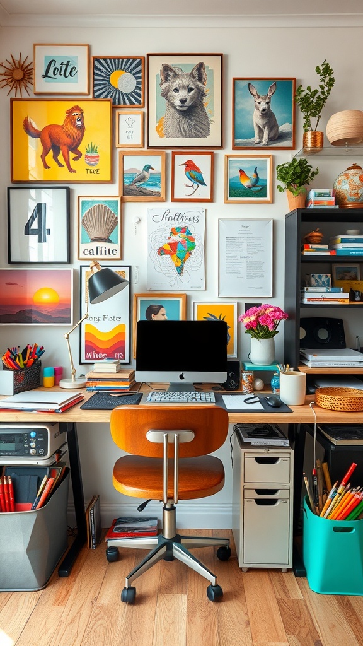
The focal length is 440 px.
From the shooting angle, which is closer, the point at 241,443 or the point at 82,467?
the point at 241,443

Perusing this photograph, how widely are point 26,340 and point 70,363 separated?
0.30 meters

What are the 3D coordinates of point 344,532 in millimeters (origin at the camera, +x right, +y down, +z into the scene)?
(711, 912, 1914)

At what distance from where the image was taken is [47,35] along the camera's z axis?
239cm

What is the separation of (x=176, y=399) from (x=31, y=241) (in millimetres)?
1229

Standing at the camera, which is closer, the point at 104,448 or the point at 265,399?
the point at 265,399

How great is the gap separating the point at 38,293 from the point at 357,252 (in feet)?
5.62

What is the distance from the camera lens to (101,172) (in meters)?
2.41

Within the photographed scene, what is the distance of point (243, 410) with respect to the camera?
1.91m

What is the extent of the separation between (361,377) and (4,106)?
251cm

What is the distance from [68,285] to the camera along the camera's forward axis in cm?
246

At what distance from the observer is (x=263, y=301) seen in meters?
2.46

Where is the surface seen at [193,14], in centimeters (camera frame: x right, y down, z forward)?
(7, -164, 234)

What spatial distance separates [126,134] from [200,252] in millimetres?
761

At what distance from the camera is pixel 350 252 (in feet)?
7.21

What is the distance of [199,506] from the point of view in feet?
8.13

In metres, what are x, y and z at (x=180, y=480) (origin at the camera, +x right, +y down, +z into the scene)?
(0.00, 0.66, 1.83)

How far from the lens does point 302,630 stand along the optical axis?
5.50 feet

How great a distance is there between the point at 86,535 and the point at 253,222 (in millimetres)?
1910

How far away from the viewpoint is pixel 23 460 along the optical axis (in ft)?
6.41
